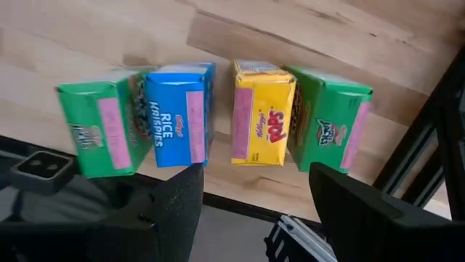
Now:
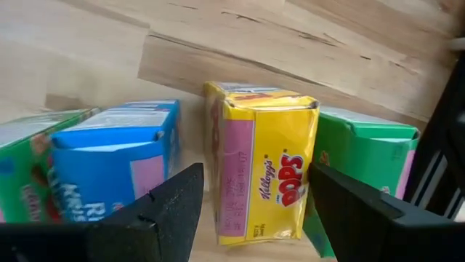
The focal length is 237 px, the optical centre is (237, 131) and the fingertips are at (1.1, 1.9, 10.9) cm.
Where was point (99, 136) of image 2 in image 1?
[170, 76]
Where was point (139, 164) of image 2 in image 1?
[190, 94]
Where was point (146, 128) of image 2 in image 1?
[195, 74]
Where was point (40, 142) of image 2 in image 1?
[132, 81]
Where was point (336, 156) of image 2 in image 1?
[312, 103]
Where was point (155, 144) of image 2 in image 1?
[199, 83]
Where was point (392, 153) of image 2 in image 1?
[349, 103]
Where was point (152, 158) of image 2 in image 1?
[197, 91]
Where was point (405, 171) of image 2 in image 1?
[358, 116]
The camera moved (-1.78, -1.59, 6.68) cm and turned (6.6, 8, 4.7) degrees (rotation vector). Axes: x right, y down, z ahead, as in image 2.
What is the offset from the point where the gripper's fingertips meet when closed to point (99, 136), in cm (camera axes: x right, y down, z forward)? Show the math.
Same point in image 1: (170, 76)
Lens distortion: small
Corrected for the turn = (170, 76) rotated by (-6.6, -8, -4.7) degrees = (131, 109)
Parallax in x = 131 - 99 = 32 px
Pixels from centre = 131 - 237 = -106 px
Depth = (focal length * move right - pixels from centre * move ahead) / parallax = (237 * (-1.78) - (-106) * 6.68) / 32 = (-421.86 - (-708.08)) / 32 = 286.22 / 32 = 8.9 cm
Right of the camera = (x - centre x) * depth / focal length = (99 - 237) * 8.9 / 237 = -5.2 cm
Down from the camera = (y - centre y) * depth / focal length = (136 - 131) * 8.9 / 237 = 0.2 cm
From the fingertips = (right, down, depth) - fingertips = (-5.2, 0.2, 8.9) - (1.1, 1.9, 10.9) = (-6.3, -1.7, -2.0) cm
Would the fingertips close on that exact spot? no
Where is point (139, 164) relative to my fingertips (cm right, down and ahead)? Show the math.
Same point in image 1: (190, 94)
Lens distortion: small
Corrected for the turn = (190, 94) rotated by (-6.6, -8, -4.7) degrees = (153, 126)
Parallax in y = 126 - 164 = -38 px
Pixels from centre = 126 - 131 = -5 px
Depth = (focal length * move down - pixels from centre * move ahead) / parallax = (237 * (-1.59) - (-5) * 6.68) / (-38) = (-376.83 - (-33.4)) / (-38) = -343.43 / (-38) = 9.0 cm
Right of the camera = (x - centre x) * depth / focal length = (139 - 237) * 9.0 / 237 = -3.7 cm
Down from the camera = (y - centre y) * depth / focal length = (164 - 131) * 9.0 / 237 = 1.3 cm
From the fingertips = (right, down, depth) - fingertips = (-3.7, 1.3, 9.0) - (1.1, 1.9, 10.9) = (-4.8, -0.6, -1.9) cm
Would the fingertips close on that exact spot? maybe
